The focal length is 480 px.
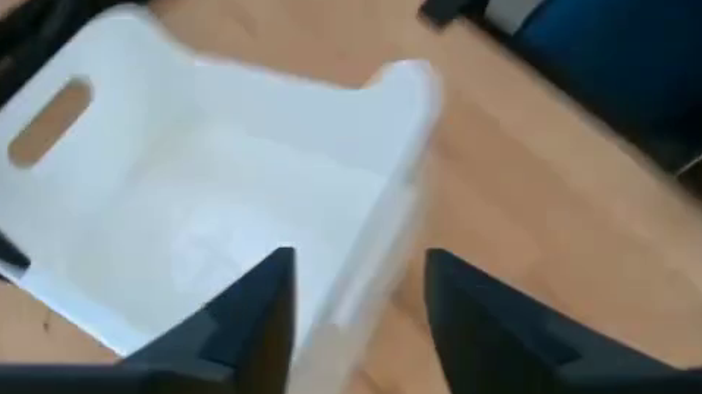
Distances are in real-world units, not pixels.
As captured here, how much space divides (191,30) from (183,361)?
411 mm

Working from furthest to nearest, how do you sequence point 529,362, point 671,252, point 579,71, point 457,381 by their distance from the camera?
1. point 579,71
2. point 671,252
3. point 457,381
4. point 529,362

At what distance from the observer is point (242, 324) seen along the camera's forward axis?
0.228 feet

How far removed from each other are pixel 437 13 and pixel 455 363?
0.358 meters

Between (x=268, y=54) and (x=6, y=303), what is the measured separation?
0.282 metres

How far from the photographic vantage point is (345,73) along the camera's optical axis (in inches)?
15.02

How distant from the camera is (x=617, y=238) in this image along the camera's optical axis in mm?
318

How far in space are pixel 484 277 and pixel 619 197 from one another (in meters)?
0.283

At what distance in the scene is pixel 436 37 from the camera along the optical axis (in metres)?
0.386

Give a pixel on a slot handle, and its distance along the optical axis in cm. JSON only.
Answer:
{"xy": [49, 123], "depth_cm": 38.8}

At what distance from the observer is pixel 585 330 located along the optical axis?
0.228 feet

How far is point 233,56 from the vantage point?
39.7 centimetres

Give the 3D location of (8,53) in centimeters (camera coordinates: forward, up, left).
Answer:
(40.8, 13.2, 31.4)

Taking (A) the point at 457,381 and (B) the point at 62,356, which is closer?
(A) the point at 457,381

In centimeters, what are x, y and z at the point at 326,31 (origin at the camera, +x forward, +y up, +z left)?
(39.8, 14.0, 2.2)

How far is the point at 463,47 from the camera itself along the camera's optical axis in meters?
0.380

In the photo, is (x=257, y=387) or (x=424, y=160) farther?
(x=424, y=160)

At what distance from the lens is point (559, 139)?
346 millimetres
